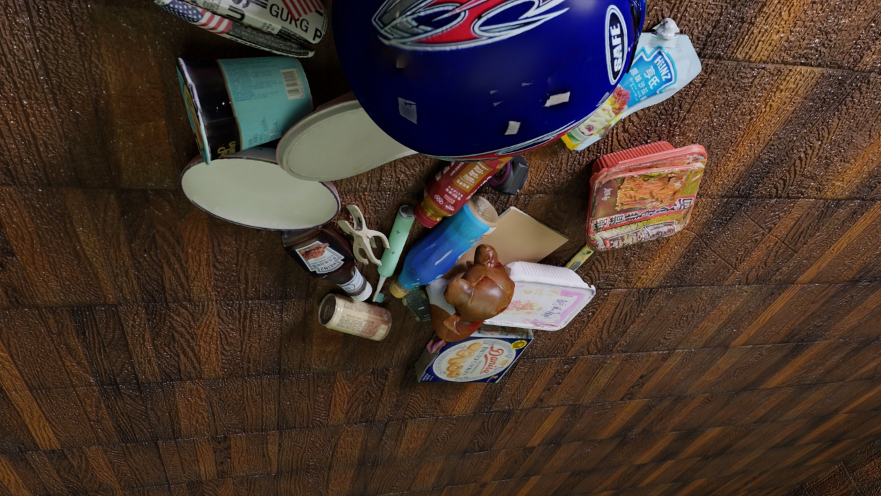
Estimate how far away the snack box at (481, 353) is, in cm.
124.4
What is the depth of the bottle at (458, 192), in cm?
85.2
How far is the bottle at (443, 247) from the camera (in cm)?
96.2
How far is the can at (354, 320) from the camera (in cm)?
106.3
